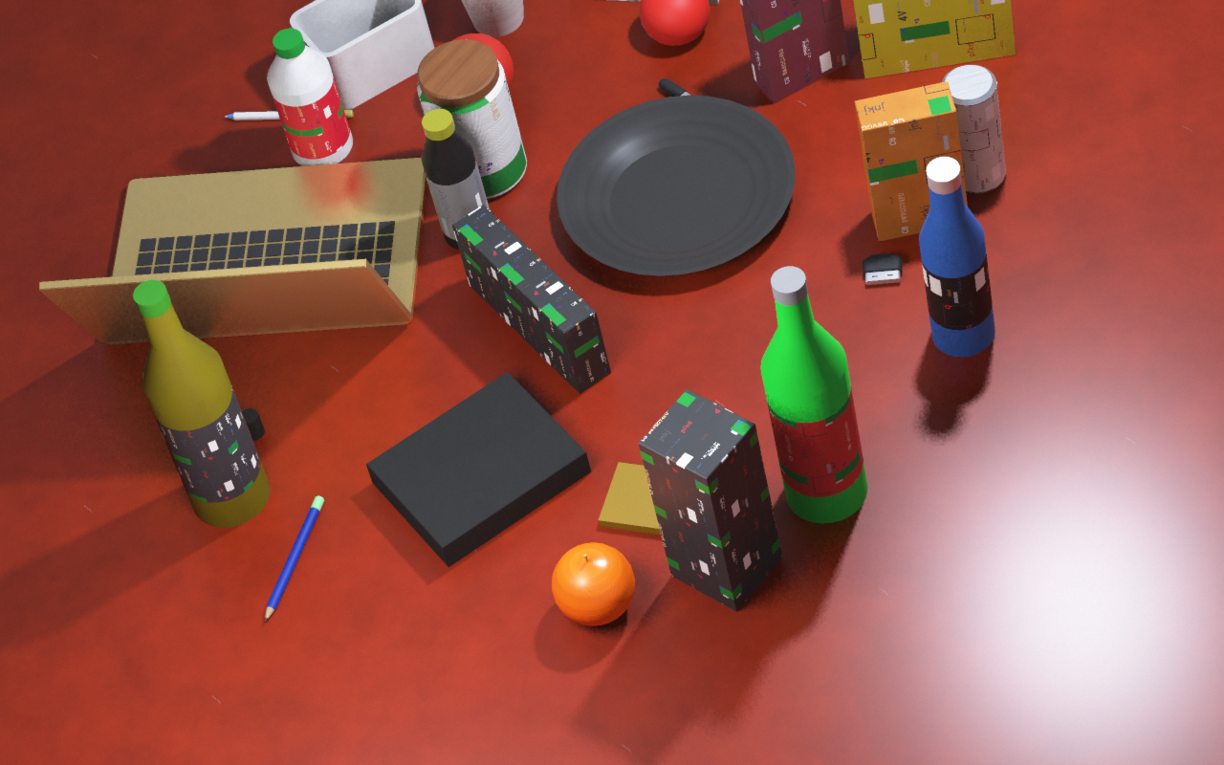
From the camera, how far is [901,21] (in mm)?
3478

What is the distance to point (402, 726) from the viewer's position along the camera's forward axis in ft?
10.268

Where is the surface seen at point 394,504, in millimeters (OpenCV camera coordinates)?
(-204, 114, 3279)

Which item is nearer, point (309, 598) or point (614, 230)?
point (309, 598)

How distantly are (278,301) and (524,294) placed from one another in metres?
0.239

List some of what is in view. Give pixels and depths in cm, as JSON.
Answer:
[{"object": "box", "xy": [711, 499], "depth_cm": 302.1}]

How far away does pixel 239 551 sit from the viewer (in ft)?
10.773

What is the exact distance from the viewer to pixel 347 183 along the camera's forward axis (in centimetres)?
354.4

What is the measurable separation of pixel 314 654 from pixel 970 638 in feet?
1.964

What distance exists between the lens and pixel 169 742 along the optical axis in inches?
124.36

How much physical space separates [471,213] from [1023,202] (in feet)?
1.761

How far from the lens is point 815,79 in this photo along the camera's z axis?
354.4 centimetres

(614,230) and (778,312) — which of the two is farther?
(614,230)

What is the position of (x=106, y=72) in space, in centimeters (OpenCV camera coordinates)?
(-53.8, -33.0, 371.8)

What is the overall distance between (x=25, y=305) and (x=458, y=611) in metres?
0.626

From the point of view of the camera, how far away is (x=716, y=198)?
3462 mm

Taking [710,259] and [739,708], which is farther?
[710,259]

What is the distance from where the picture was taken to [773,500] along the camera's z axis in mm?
3222
